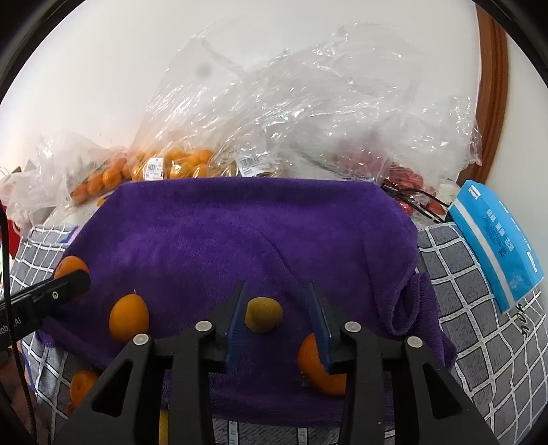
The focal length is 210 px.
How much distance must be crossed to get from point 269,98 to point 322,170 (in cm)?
11.3

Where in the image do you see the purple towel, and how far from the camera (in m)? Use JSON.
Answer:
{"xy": [240, 233], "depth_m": 0.202}

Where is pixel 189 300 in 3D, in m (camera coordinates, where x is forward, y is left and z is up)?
(0.150, 0.069, -0.053)

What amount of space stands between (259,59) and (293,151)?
18.5 centimetres

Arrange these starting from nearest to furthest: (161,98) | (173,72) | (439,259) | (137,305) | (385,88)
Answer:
(137,305) → (385,88) → (439,259) → (173,72) → (161,98)

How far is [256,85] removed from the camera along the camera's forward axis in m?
0.24

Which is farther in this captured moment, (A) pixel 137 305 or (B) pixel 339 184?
(B) pixel 339 184

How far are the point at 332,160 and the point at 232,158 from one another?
0.12 metres

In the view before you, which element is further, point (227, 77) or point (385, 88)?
point (227, 77)

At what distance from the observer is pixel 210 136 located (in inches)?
10.82

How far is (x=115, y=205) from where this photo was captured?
0.20 meters

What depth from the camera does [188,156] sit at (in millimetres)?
272

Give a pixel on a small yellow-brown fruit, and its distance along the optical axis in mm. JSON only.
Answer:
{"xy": [263, 314], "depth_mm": 125}

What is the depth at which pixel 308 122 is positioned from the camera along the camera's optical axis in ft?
0.67

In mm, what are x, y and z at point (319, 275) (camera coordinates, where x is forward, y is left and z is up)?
(168, -33, -34)

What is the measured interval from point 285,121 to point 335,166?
3.12 inches

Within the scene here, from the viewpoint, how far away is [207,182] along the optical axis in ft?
0.73

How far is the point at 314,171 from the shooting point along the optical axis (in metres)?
0.25

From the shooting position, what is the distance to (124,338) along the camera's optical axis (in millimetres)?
102
